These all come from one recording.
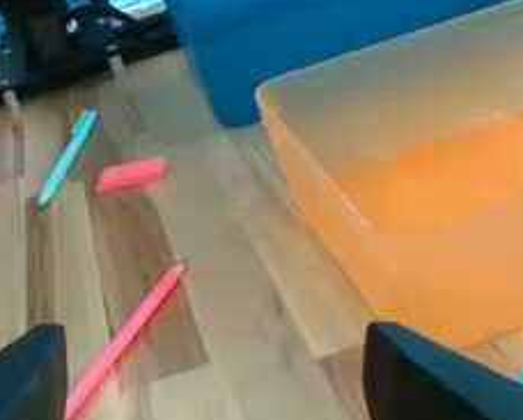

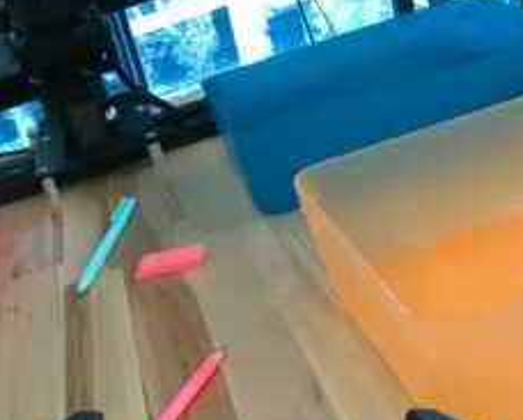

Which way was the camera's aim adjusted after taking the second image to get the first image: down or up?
Down.

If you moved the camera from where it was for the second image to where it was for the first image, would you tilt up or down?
Down.

